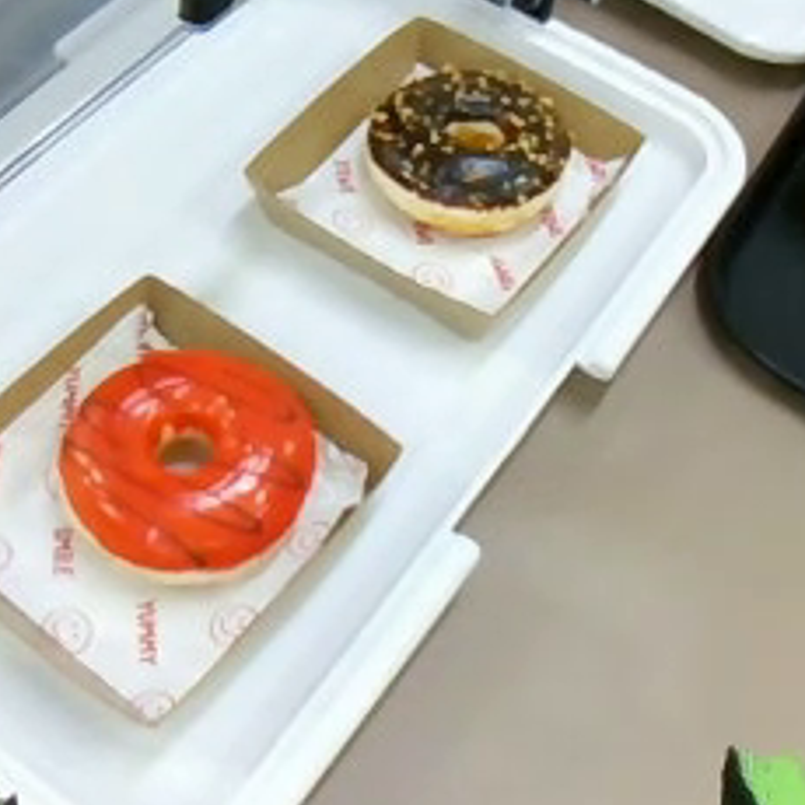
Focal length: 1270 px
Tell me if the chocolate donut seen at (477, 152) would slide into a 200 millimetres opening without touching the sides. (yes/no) yes
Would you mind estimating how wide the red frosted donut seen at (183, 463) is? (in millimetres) 89 millimetres
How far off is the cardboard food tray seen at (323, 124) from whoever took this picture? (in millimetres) 569 millimetres
